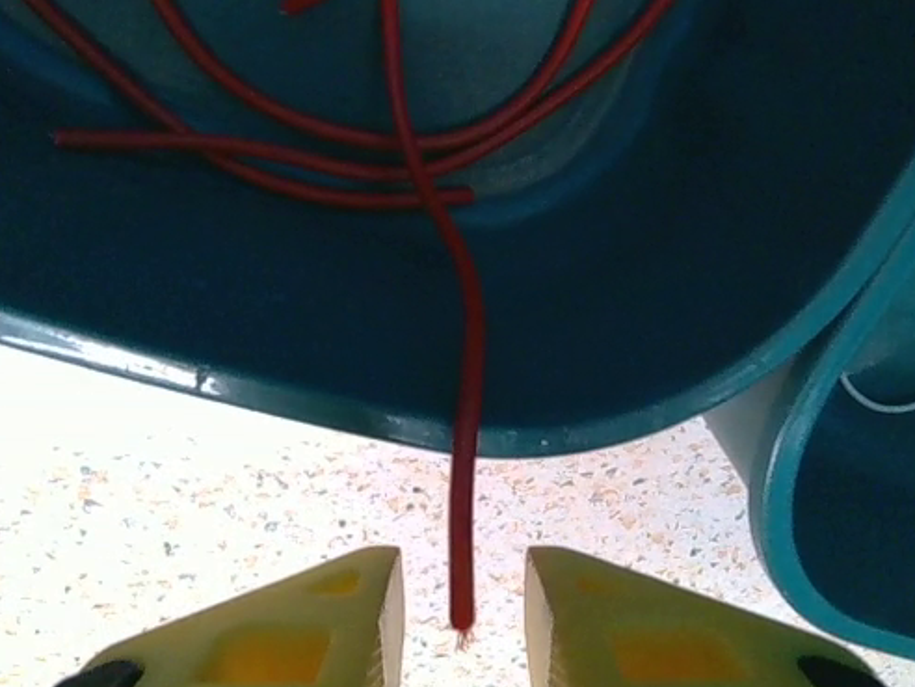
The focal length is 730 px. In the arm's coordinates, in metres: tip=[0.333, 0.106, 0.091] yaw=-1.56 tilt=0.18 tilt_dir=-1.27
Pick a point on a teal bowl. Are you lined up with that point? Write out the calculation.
Teal bowl: pixel (750, 138)
Going straight down, the gripper lands at: (465, 583)
Error right in the image ≈ 0.055 m
Error up in the image ≈ 0.047 m
Image right, in the arm's axes = (cos(yaw), sin(yaw)) = (cos(-1.56), sin(-1.56)) = (0.011, -1.000)
Image up, in the arm's axes = (-sin(yaw), cos(yaw)) = (1.000, 0.011)
Move = error right × image right + error up × image up = 0.055 × (0.011, -1.000) + 0.047 × (1.000, 0.011) = (0.048, -0.054) m
Goal = tip + move = (0.333, 0.106) + (0.048, -0.054) = (0.381, 0.052) m
Length of the move = √(0.048² + (-0.054)²) = 0.072 m
Lined up (within 0.02 m)? 0.072 ≥ 0.02, so no
